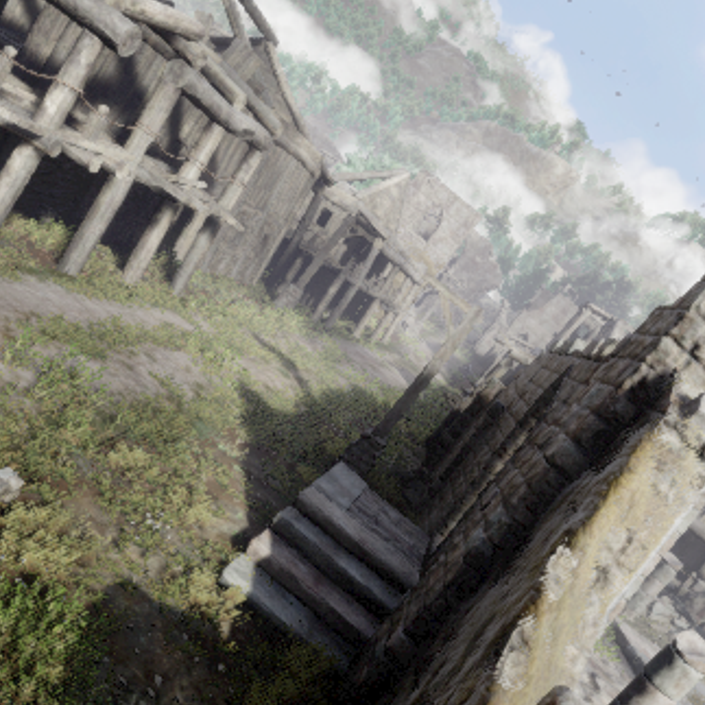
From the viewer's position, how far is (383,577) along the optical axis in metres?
10.9

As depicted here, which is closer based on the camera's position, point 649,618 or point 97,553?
point 97,553

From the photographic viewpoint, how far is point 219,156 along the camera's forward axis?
2208cm

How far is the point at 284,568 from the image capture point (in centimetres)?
959

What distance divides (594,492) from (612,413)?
1239 millimetres

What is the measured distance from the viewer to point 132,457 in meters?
10.1

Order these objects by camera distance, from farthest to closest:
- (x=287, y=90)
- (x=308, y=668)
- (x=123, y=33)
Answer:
(x=287, y=90) → (x=123, y=33) → (x=308, y=668)

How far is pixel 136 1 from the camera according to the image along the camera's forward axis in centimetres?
1291

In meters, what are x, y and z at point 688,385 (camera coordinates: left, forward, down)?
(-3.44, 6.88, 0.34)

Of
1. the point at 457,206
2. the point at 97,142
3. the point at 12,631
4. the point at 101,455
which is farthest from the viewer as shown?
the point at 457,206

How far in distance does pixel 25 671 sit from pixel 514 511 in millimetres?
4769

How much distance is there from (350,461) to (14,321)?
709cm

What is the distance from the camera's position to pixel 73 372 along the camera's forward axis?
10045 millimetres

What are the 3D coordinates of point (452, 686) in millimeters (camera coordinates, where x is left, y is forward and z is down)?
(-872, 5766, 2869)

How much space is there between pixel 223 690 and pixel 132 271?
11.9 meters

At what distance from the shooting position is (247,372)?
653 inches

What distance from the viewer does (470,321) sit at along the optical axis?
14.8 metres

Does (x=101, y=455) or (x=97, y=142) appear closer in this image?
(x=101, y=455)

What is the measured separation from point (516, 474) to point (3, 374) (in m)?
6.91

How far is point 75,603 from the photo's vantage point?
20.6 feet

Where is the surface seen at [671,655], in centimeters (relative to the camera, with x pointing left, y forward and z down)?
(-416, 858, 396)

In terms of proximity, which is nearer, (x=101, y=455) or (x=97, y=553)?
(x=97, y=553)

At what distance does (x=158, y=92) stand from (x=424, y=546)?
10.5 meters
